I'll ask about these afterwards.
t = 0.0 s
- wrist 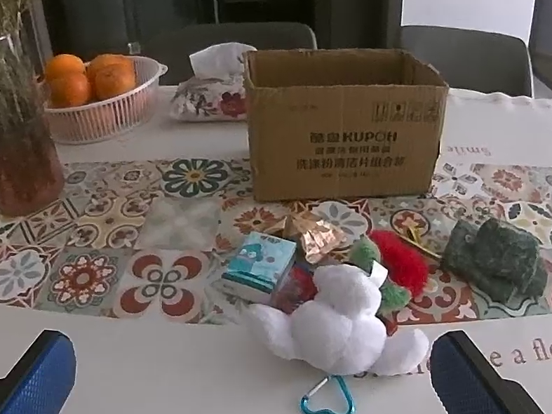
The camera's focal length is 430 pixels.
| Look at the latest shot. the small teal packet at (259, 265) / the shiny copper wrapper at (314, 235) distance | 74 mm |
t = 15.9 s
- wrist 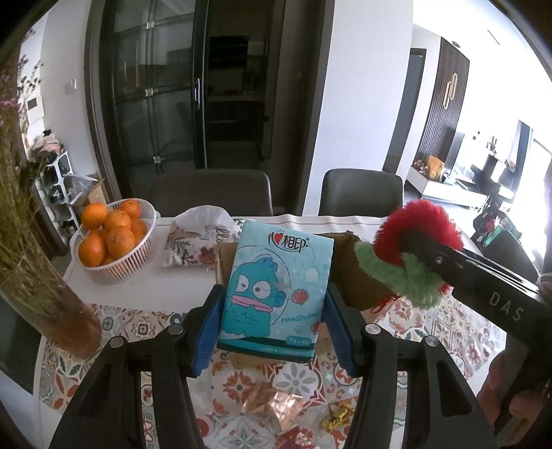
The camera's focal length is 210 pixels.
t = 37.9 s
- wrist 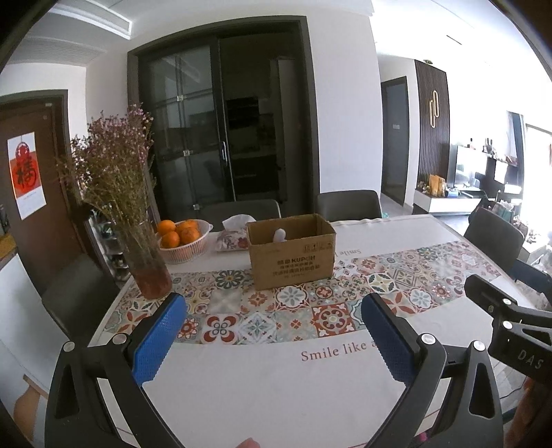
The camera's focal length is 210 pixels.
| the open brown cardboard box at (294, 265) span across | 233 mm |
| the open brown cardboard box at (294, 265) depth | 574 mm |
